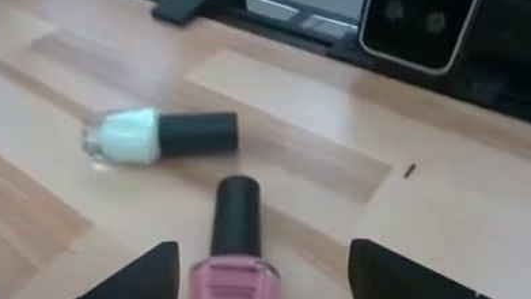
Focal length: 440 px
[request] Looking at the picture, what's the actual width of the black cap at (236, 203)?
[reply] 0.014 metres
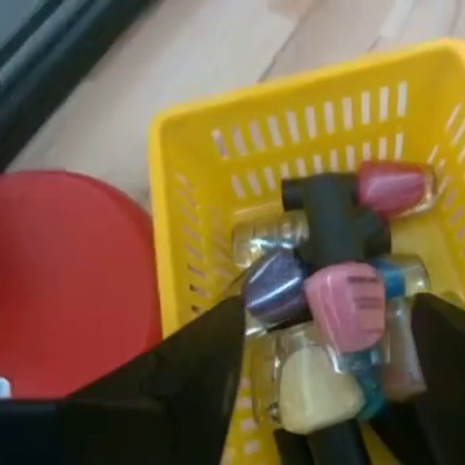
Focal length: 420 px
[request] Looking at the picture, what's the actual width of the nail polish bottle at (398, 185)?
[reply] 0.022 metres
